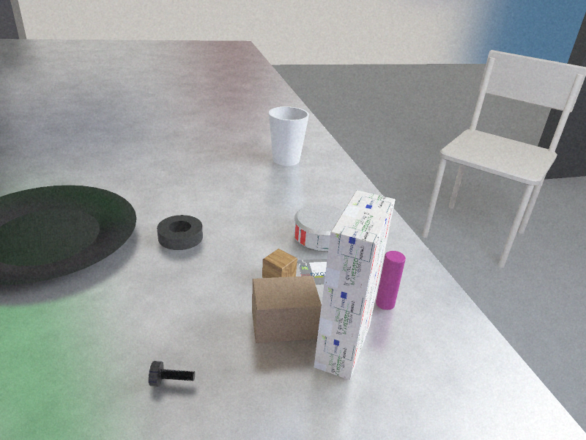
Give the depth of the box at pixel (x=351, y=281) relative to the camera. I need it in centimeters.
Approx. 43.5cm
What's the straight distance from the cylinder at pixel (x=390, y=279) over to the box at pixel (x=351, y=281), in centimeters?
Approx. 14.8cm
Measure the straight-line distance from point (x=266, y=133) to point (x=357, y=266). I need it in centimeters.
Approx. 69.3cm
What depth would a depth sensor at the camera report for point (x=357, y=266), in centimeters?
Approx. 42.4cm
